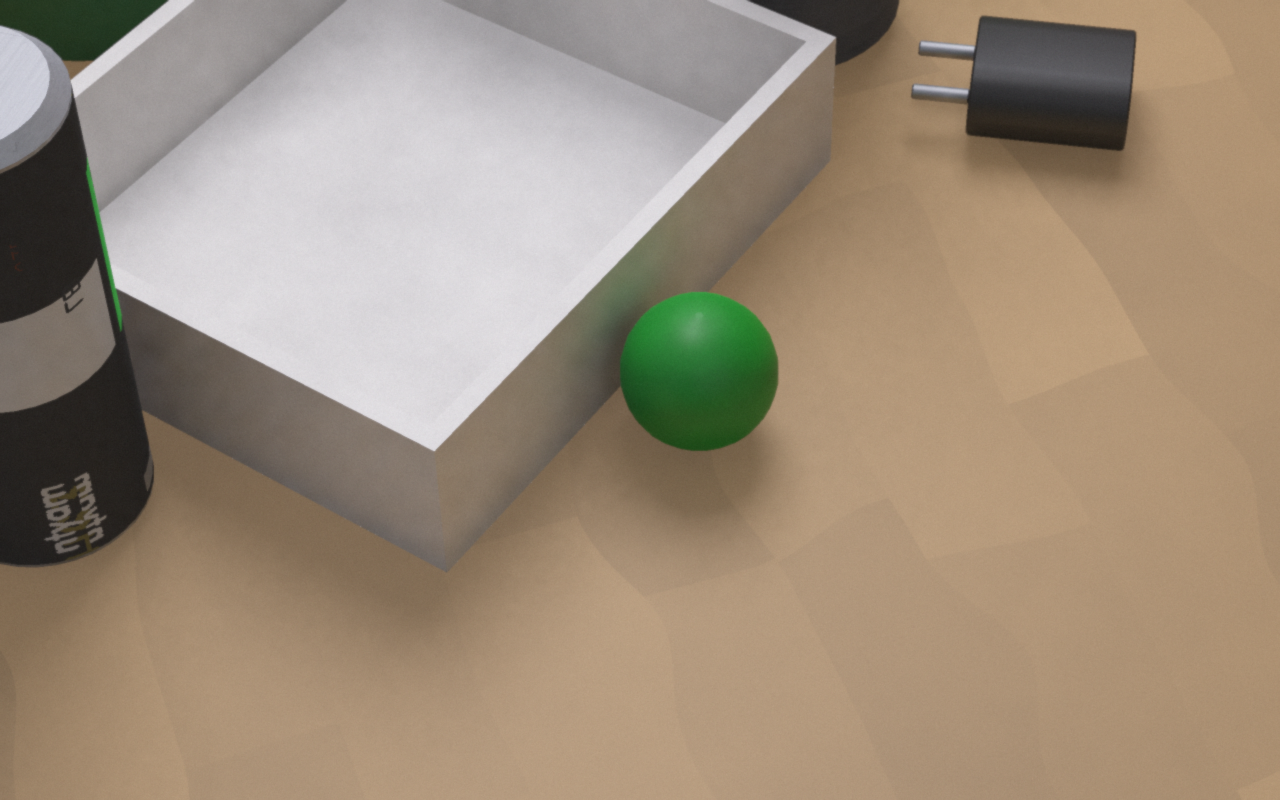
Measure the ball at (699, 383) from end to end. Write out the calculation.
True span: about 3.9 cm
Opposite edges: (699, 292), (699, 450)
Span in pixels = 450 - 292 = 158 px
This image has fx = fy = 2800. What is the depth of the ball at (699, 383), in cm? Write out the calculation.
Depth = focal length * true span / span in pixels = 2800 * 3.9 / 158 = 69.1 cm
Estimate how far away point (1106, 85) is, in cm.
76.6
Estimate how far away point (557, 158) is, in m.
0.779
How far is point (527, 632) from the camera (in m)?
0.669
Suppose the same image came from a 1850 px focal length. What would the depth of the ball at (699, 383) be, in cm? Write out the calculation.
Depth = focal length * true span / span in pixels = 1850 * 3.9 / 158 = 45.7 cm
